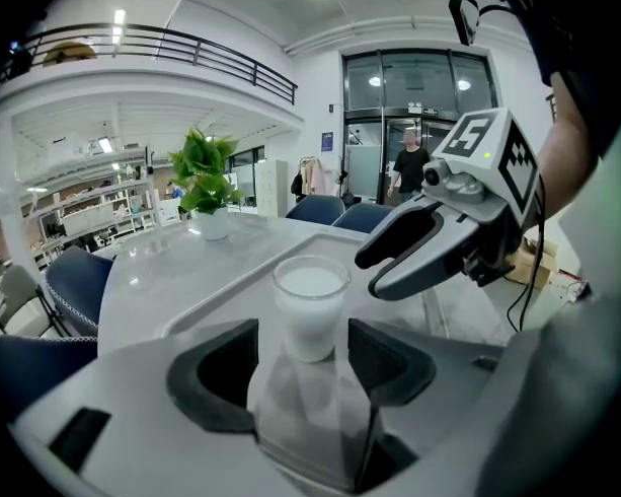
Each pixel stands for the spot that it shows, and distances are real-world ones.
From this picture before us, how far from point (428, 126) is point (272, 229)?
155.27 inches

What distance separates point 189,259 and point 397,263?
426 mm

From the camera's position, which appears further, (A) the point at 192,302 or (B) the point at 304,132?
(B) the point at 304,132

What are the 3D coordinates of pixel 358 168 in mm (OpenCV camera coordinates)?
(1137, -1886, 3317)

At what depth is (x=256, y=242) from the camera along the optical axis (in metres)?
0.43

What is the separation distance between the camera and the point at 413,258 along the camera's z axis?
101 millimetres

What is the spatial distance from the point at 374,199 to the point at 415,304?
369.2 centimetres

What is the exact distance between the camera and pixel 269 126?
3.36m

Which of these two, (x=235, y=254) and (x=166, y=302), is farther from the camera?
(x=235, y=254)

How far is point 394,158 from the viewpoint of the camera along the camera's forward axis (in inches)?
112.07

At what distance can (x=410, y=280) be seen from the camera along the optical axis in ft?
0.32

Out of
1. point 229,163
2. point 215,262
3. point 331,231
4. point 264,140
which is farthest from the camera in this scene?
point 229,163

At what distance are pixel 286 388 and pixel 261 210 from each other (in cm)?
469.7

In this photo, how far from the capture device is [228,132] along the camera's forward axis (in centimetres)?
336.4

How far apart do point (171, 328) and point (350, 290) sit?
23.4 cm

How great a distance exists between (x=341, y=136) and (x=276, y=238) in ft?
12.23

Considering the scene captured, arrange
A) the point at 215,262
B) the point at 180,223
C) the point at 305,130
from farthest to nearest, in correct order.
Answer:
the point at 305,130
the point at 180,223
the point at 215,262

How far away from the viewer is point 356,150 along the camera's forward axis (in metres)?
3.18

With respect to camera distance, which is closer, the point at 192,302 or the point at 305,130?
the point at 192,302

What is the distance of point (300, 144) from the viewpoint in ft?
11.57

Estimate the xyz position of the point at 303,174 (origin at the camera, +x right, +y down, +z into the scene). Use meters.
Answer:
(-0.154, -1.663, 3.254)

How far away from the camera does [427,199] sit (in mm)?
142

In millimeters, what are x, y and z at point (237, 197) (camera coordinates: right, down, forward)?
(-266, -187, 510)
